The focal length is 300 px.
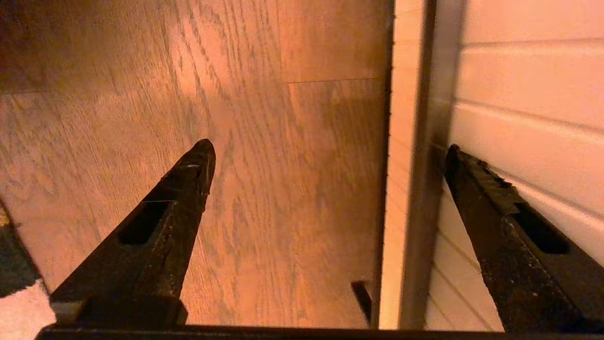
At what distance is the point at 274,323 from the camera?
0.510 m

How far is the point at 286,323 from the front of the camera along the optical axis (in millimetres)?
510

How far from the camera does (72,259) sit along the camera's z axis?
1.301ft

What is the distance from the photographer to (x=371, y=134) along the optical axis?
0.407 metres

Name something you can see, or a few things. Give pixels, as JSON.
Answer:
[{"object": "wooden floor", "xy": [259, 165]}]
